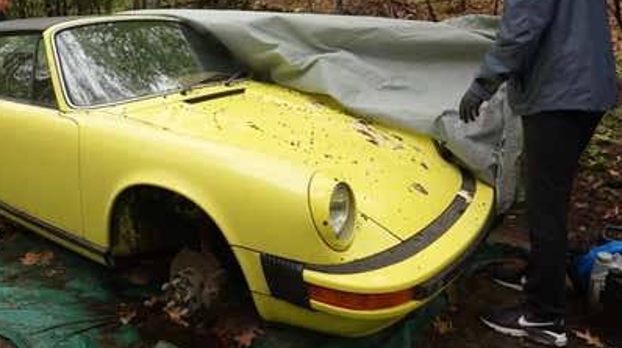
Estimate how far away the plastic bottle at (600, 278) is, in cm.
238.5
